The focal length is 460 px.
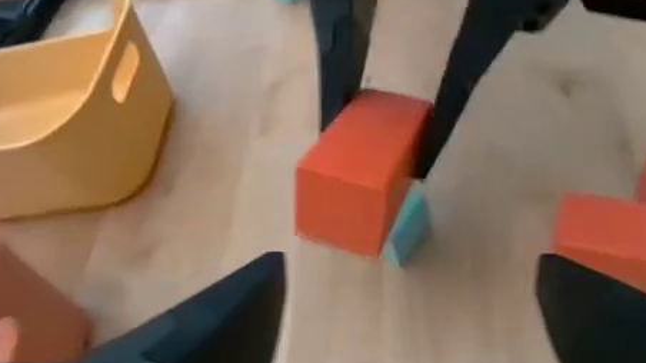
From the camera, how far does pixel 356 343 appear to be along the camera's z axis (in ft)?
0.73

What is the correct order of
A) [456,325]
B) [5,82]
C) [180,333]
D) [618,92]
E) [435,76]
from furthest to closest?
[5,82], [435,76], [618,92], [456,325], [180,333]

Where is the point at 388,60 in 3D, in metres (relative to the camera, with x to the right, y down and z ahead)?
(0.048, -0.086, 0.333)

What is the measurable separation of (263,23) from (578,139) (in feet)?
0.88

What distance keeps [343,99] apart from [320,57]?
0.02 meters

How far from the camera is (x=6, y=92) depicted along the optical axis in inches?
15.85

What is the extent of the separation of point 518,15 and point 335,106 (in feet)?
0.22

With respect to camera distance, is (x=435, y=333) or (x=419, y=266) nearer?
(x=435, y=333)

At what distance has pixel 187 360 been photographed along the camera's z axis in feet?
0.21

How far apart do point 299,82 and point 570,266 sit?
281 mm

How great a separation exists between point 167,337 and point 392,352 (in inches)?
6.60

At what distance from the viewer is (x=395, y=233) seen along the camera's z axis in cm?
21.9

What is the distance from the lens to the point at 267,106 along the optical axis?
340 mm

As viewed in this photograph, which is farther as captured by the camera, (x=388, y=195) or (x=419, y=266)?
(x=419, y=266)

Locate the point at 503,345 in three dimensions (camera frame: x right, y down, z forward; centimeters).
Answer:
(8.3, 7.5, 20.2)

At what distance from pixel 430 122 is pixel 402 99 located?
0.049 ft

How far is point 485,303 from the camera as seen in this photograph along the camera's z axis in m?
0.22

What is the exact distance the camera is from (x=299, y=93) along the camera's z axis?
1.113 ft

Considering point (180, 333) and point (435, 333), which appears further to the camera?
point (435, 333)

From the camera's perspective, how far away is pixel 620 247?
0.600 ft

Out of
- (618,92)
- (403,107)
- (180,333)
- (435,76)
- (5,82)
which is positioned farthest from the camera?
(5,82)

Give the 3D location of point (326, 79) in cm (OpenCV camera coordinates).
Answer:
(0.2, -3.6, 16.7)

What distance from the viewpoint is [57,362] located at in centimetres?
23.8
